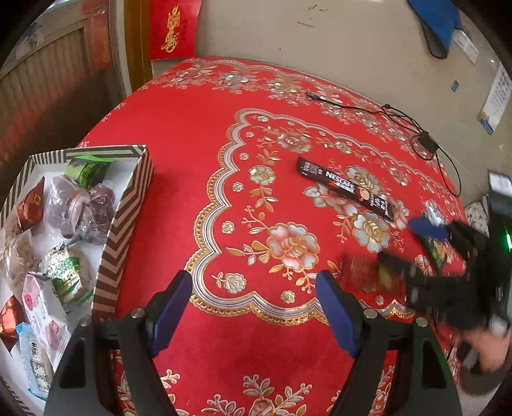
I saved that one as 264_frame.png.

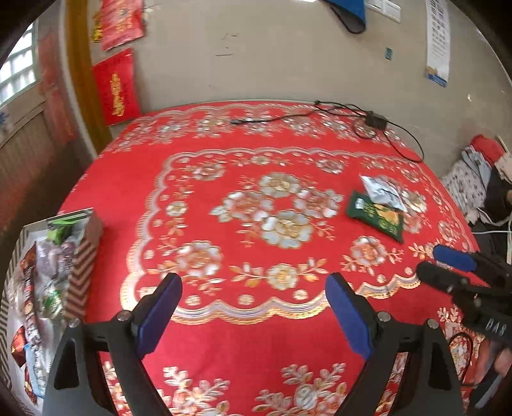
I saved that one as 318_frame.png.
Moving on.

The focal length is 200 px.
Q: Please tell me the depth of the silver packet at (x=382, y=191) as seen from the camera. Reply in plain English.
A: Roughly 23.2 cm.
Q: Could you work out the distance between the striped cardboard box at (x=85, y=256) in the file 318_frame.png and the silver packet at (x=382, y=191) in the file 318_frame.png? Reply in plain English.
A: approx 39.4 cm
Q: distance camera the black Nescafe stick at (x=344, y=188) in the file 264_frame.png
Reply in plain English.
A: 20.3 cm, roughly.
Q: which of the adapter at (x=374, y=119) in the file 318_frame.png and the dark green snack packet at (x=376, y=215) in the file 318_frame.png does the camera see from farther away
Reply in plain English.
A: The adapter sits farther back.
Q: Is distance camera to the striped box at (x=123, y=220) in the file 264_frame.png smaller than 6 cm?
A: no
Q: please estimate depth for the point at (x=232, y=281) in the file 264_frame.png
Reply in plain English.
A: Around 14.6 cm.
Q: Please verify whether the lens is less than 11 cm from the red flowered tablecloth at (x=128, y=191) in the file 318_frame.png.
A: no
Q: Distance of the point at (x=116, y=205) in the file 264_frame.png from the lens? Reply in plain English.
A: Close to 14.9 cm.
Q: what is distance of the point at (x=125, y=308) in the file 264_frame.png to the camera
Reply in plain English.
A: About 11.9 cm.
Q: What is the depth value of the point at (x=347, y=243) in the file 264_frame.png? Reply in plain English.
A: Maybe 18.0 cm.
